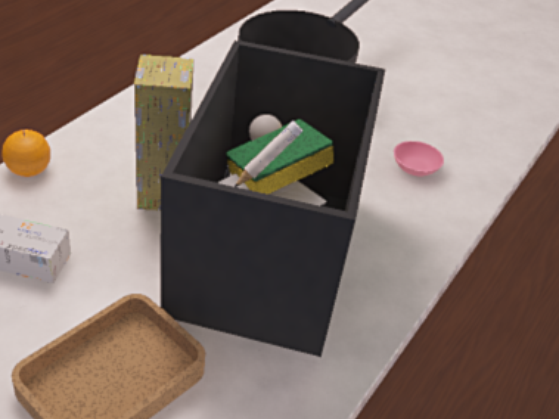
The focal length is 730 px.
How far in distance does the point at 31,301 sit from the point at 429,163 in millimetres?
639

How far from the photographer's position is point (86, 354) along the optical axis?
2.691 feet

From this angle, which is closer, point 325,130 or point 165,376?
point 165,376

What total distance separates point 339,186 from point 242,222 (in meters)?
0.343

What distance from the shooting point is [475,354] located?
83.57 inches

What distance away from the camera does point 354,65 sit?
941 millimetres

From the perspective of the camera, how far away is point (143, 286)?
91.1 cm

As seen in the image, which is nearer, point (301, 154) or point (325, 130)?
point (301, 154)

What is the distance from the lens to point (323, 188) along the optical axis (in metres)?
1.075

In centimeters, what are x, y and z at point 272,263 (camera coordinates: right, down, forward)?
(-0.8, 5.7, 78.1)

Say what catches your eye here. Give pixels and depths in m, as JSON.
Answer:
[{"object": "box", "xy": [19, 247], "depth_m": 0.875}, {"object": "tray", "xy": [108, 376], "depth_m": 0.802}, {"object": "bowl", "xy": [418, 158], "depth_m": 1.173}, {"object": "sponge", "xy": [286, 163], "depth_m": 0.858}]

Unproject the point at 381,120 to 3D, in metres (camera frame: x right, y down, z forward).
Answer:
(0.171, -0.151, 1.251)

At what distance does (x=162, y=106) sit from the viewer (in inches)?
35.57

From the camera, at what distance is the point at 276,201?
726 mm

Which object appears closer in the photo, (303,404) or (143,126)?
(303,404)

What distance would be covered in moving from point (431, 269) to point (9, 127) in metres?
2.096

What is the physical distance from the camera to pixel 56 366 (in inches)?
31.63

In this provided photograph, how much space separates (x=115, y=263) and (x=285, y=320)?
247mm
